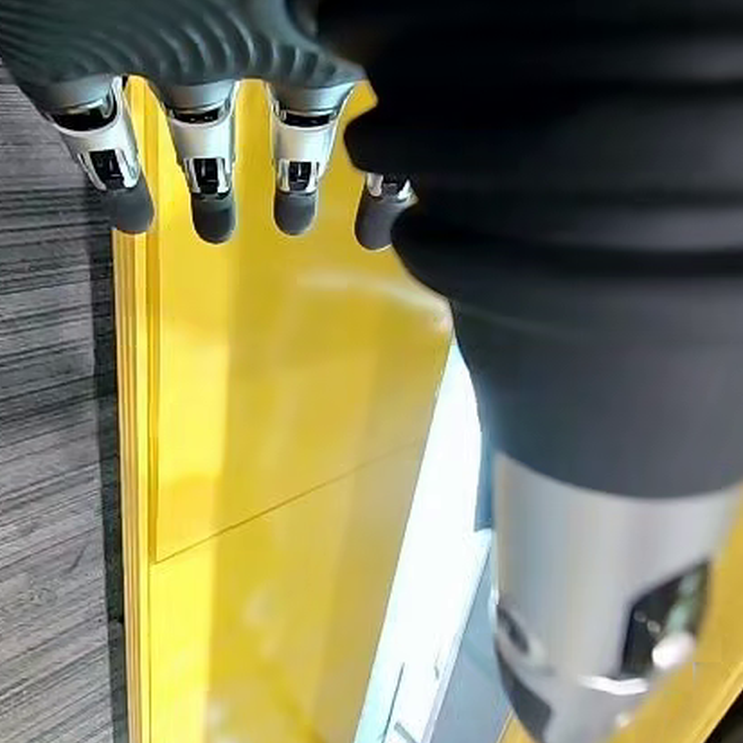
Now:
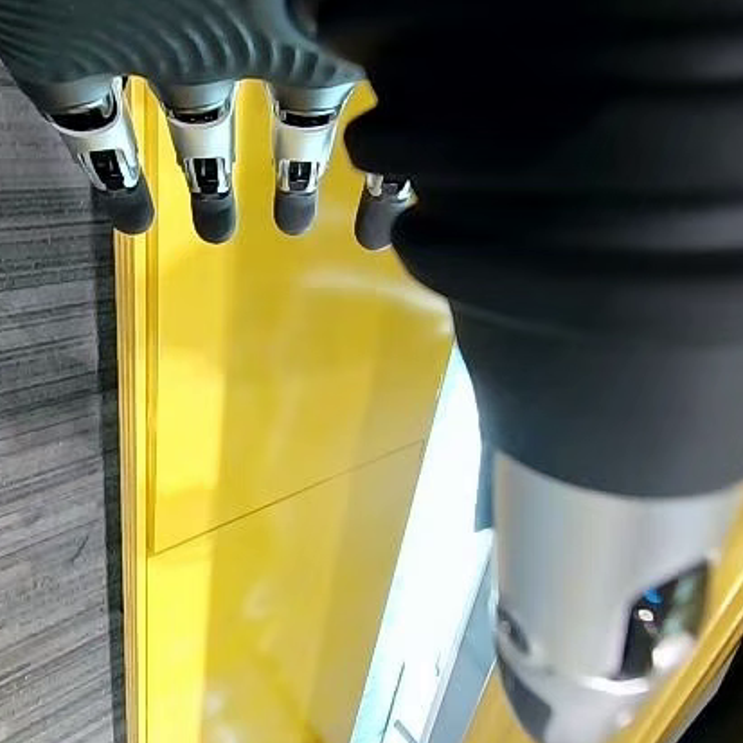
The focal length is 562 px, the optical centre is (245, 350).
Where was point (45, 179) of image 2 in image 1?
[39, 179]
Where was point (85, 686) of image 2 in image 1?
[84, 699]
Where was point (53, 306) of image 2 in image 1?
[48, 310]
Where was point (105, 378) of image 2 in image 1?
[102, 383]
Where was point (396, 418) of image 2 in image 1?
[397, 418]
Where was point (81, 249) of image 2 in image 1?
[76, 251]
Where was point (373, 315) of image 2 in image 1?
[374, 315]
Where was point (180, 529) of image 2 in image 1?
[182, 536]
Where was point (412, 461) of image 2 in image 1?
[413, 461]
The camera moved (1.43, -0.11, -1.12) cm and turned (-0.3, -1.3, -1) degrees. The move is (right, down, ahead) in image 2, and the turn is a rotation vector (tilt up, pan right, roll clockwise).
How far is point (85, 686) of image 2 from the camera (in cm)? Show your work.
In image 1: (84, 699)
Lens distortion: small
Corrected for the turn = (84, 699) rotated by (0.3, 1.3, 1) degrees = (92, 690)
Disparity in x = 92 − 85 = 7 px, too small to triangulate
Depth ≈ 90.1 cm
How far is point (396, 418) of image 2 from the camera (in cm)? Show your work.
In image 1: (397, 418)
Lens distortion: small
Corrected for the turn = (397, 418) rotated by (0.3, 1.3, 1) degrees = (409, 418)
Disparity in x = 409 − 396 = 13 px
Pixels from centre = 409 − 245 = 164 px
Depth = (focal length × move right − pixels from centre × move ahead) ÷ disparity = (562 × 1.43 − 164 × (-1.12)) ÷ 13 = (803.66 − (-183.68)) ÷ 13 = 987.34 ÷ 13 = 75.9 cm
